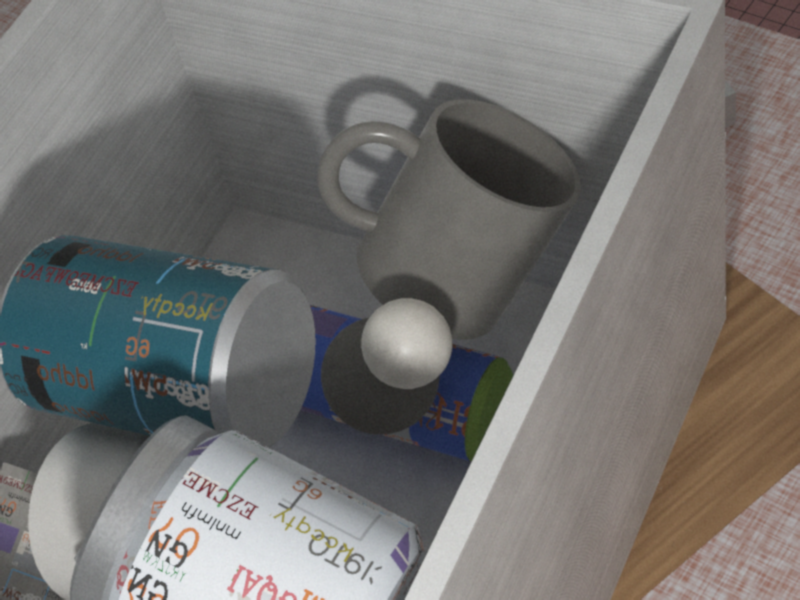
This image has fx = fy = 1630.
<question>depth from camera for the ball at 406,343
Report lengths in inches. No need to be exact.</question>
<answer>27</answer>
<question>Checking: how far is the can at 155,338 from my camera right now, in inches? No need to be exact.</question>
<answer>24</answer>
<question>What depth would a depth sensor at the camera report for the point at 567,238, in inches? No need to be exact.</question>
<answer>33</answer>
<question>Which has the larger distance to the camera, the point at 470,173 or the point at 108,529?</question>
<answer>point at 470,173</answer>
